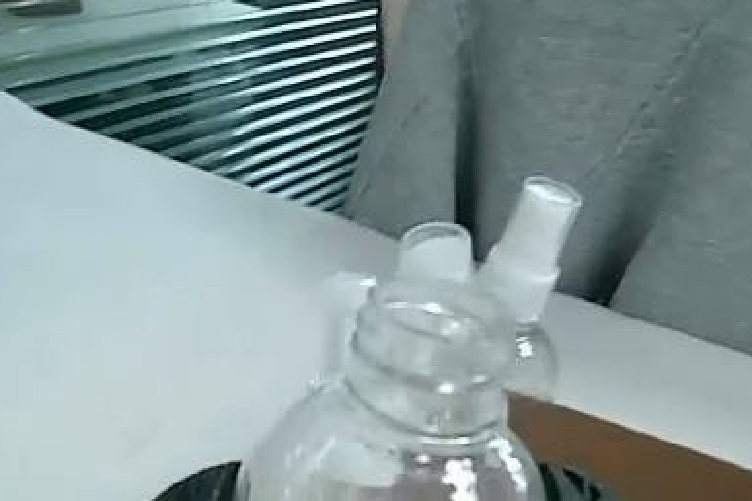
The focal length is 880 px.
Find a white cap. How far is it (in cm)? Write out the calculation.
Location: (521, 271)
Edges: (503, 233), (557, 260)
Span in the image = √((557 − 503)² + (260 − 233)²) = 60 px
True span ≈ 1.9 cm
Distance = focal length × true span / span in the image = 880 × 1.9 / 60 = 27.9 cm
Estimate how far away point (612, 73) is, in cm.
45.4
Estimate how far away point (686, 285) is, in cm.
50.5
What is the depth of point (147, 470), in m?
0.367
